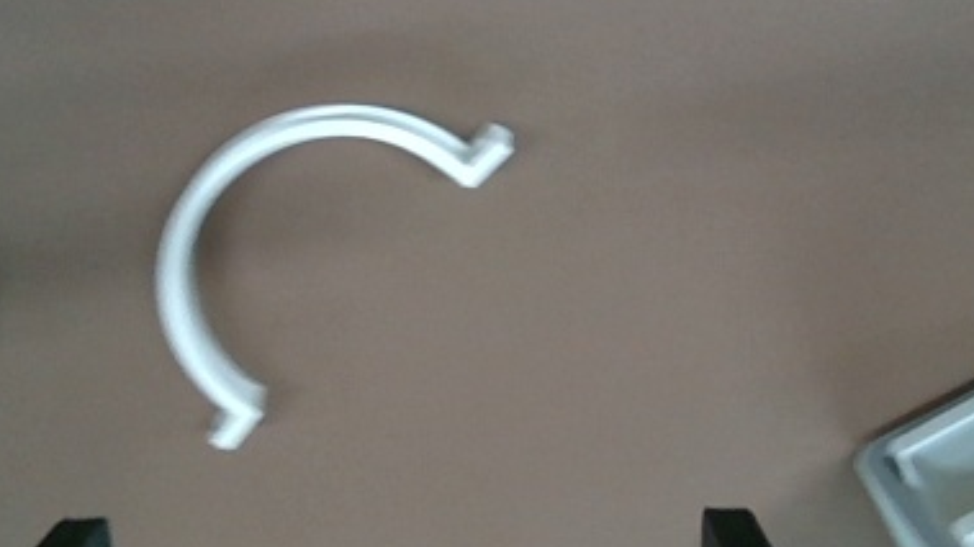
In the wrist view, how should the gripper be shifted to sit in line with the white curved clip located at (463, 160)?
Options: right 5 millimetres, down 36 millimetres | right 5 millimetres, up 36 millimetres
right 5 millimetres, up 36 millimetres

How much more must the gripper move forward for its fingers to be level with the white curved clip located at (463, 160)?
Options: 507 millimetres | 283 millimetres | 908 millimetres | 158 millimetres
283 millimetres

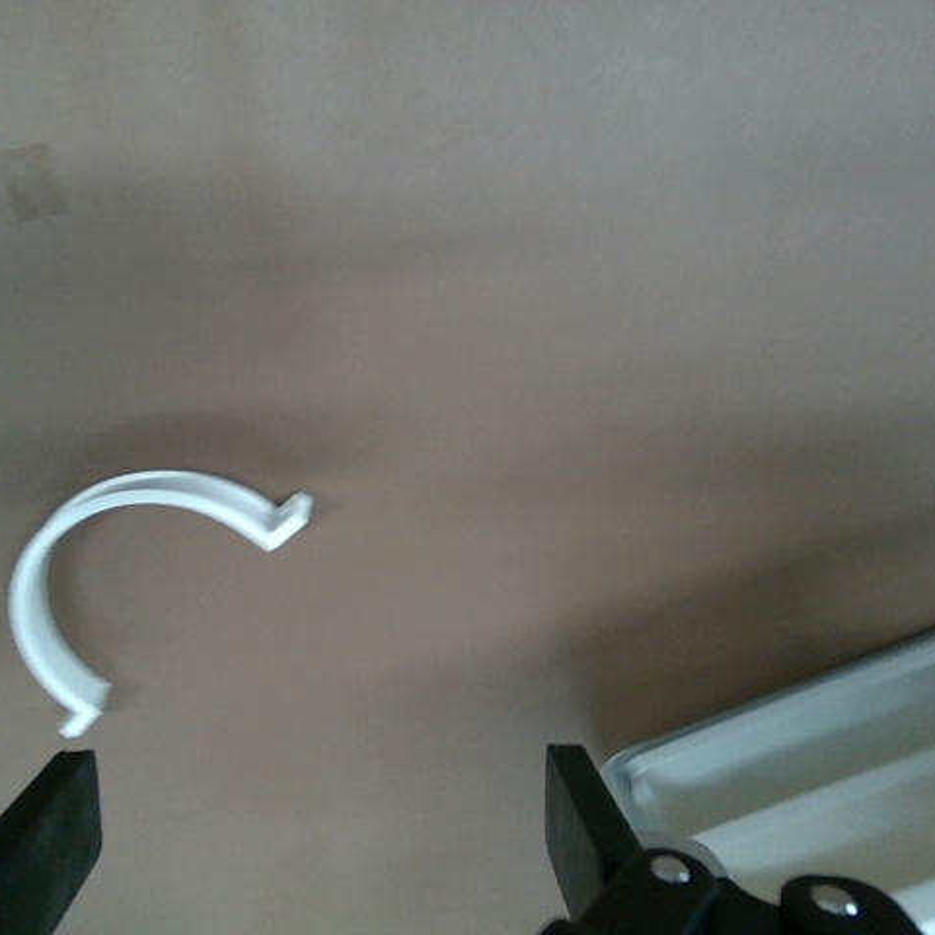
In the wrist view, how should the gripper be shifted to sit in line with the white curved clip located at (265, 524)?
Options: right 46 millimetres, up 18 millimetres | left 46 millimetres, up 18 millimetres
left 46 millimetres, up 18 millimetres

How much more must the gripper move forward for its fingers to be level with the white curved clip located at (265, 524)?
Options: 225 millimetres | 397 millimetres
225 millimetres

